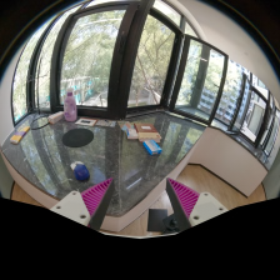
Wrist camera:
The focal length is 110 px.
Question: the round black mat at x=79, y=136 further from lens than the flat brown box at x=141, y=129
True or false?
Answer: False.

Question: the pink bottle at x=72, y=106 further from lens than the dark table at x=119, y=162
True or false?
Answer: True.

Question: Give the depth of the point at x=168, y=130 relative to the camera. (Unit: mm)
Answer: Depth: 920 mm.

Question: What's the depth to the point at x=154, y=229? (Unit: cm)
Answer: Maybe 89.8 cm.

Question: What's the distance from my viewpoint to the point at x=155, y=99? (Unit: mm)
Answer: Roughly 1234 mm.

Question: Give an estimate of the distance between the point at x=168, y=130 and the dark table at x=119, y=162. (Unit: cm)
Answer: About 56.1 cm.

